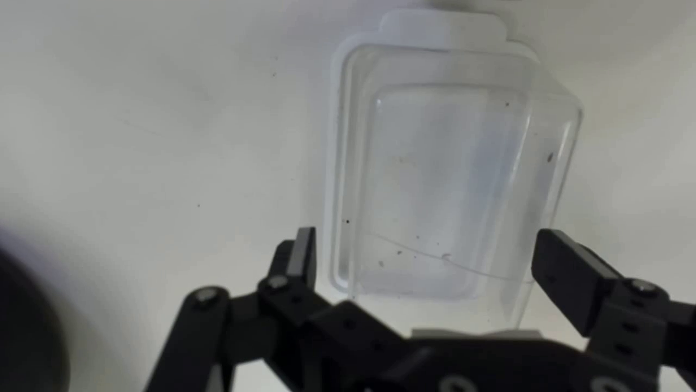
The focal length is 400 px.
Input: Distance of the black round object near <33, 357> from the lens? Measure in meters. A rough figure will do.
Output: 0.26
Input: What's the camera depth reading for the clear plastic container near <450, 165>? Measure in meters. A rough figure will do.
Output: 0.23
